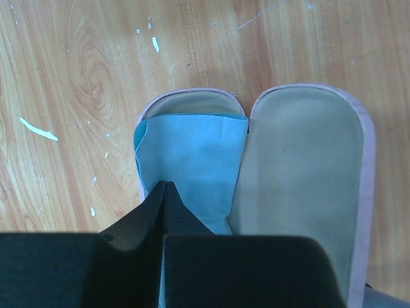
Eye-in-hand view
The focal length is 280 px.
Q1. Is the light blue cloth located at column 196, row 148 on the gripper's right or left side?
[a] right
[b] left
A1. a

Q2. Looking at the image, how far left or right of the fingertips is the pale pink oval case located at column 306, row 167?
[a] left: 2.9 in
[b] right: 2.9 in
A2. b

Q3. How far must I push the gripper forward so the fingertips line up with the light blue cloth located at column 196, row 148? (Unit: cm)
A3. 1.5 cm

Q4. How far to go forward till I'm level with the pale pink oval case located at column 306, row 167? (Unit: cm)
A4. 0.7 cm

